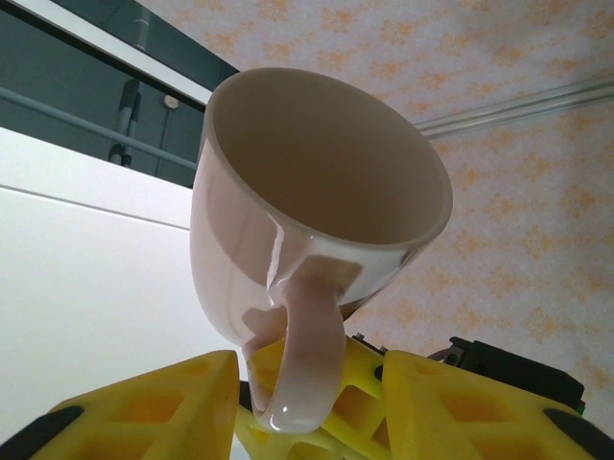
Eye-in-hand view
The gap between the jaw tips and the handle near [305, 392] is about 0.009 meters.
